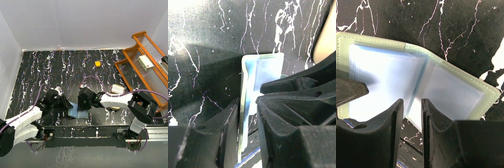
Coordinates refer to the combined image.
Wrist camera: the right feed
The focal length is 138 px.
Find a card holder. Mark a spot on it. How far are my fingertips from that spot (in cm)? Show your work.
Where the fingertips would meet: pixel (411, 100), depth ≈ 14.9 cm
Card holder: pixel (454, 87), depth ≈ 13.9 cm
Ahead = object depth − fingertip depth = 13.9 − 14.9 = -1.0 cm
Right of the fingertips ≈ 4.3 cm
Down from the fingertips ≈ -1.4 cm
Straight-line distance = √(ahead² + right² + down²) = √((-1.0)² + 4.3² + (-1.4)²) = 4.6 cm
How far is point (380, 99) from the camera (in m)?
0.149
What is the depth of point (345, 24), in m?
0.177
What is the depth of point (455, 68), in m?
0.131
